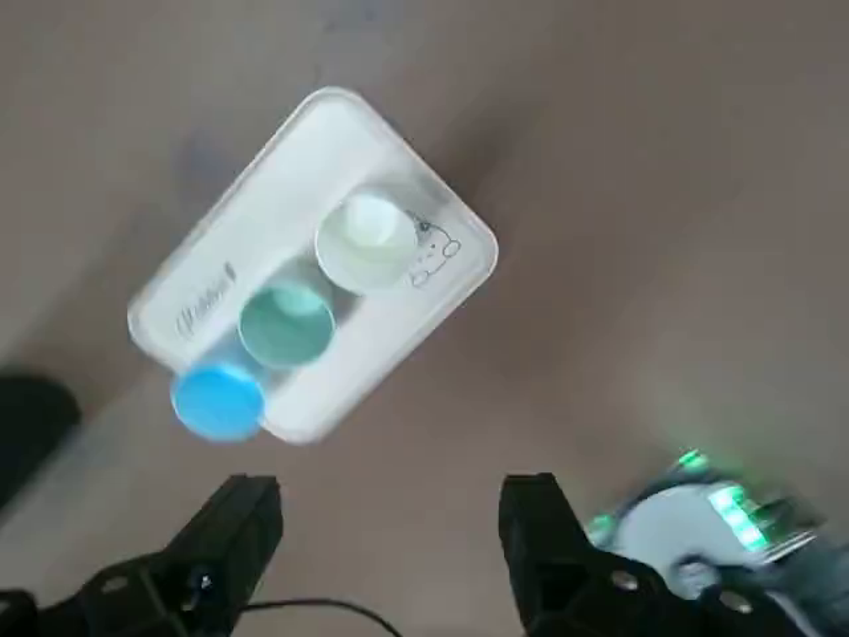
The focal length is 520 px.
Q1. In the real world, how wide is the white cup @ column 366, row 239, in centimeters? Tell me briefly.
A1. About 8.8 cm across.

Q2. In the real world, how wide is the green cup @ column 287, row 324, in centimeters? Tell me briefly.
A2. About 8.7 cm across.

